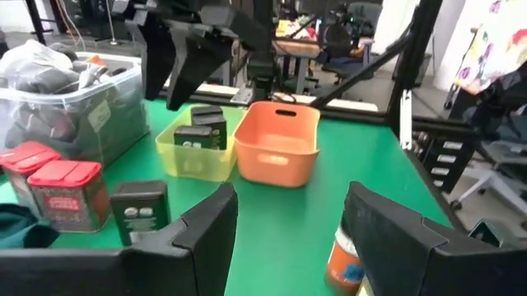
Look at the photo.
Distance of the teal cloth at pixel (25,233) from the gripper fingertips? Tell me briefly.
Answer:
The teal cloth at pixel (25,233) sits 10.8 inches from the gripper's fingertips.
